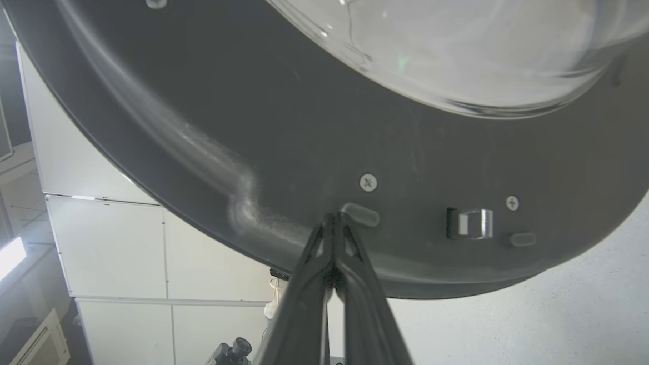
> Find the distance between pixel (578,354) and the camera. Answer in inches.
16.0 in from the camera.
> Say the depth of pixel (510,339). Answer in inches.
It's roughly 19.5 in from the lens.
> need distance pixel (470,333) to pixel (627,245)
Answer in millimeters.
Somewhere around 281 mm.
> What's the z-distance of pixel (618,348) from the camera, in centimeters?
It's 36.1 cm away.
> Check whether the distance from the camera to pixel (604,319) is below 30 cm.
No.
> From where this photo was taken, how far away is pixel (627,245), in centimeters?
38.9 cm from the camera.
